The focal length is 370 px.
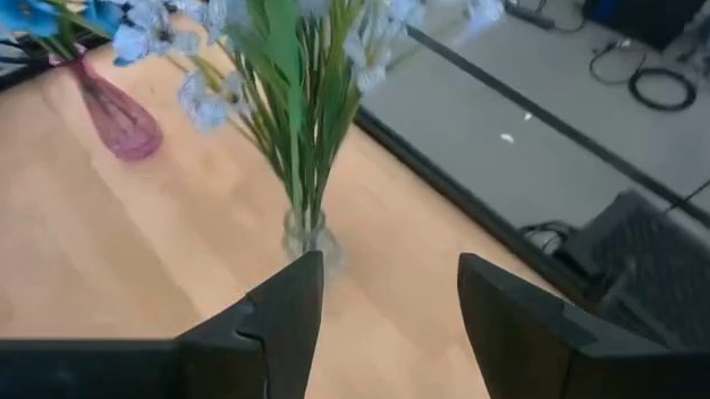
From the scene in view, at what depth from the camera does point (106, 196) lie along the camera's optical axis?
1.505 feet

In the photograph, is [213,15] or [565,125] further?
[565,125]

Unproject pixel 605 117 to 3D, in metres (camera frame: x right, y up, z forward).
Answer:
(1.154, 0.379, 1.655)

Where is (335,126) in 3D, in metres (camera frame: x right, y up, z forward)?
(-0.013, 0.049, 0.246)

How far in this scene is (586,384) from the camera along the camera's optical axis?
54 millimetres

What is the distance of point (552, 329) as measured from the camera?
0.062 m

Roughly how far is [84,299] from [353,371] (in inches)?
11.82

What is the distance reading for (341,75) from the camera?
215mm

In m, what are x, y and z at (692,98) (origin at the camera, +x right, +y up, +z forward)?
(1.618, 0.487, 1.715)

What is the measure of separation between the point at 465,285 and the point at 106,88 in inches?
18.58

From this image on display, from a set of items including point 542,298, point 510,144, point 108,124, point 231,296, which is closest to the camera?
point 542,298

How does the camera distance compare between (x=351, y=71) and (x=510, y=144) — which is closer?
(x=351, y=71)

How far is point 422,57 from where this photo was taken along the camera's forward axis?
1.859 m

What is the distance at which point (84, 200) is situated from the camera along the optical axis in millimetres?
456

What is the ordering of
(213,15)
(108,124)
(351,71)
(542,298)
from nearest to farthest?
(542,298)
(213,15)
(351,71)
(108,124)

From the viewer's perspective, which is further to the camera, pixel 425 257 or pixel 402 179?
pixel 402 179

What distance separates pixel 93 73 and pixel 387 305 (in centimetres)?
41.2

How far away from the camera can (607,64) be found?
1.834 metres

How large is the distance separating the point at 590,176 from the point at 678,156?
43.3 centimetres

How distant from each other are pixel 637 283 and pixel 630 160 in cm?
147.9

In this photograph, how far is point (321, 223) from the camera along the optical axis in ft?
1.077

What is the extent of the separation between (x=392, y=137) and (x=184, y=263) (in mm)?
299

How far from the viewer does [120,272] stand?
16.16 inches
